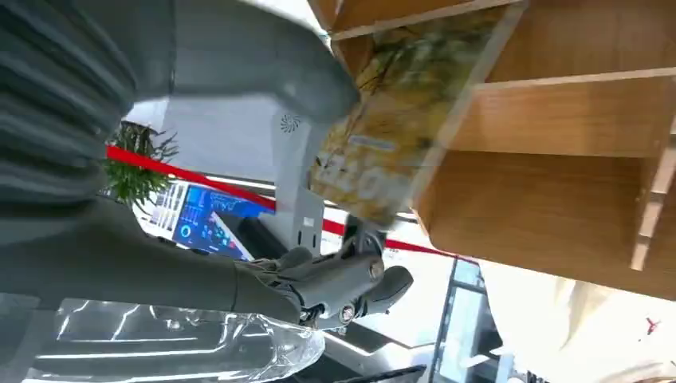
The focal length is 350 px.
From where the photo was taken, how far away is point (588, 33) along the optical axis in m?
0.095

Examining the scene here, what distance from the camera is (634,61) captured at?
8.7 cm

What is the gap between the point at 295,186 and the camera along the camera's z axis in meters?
1.188

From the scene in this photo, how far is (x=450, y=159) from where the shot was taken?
22.1 cm

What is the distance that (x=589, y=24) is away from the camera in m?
0.096

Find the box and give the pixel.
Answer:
(400,120)
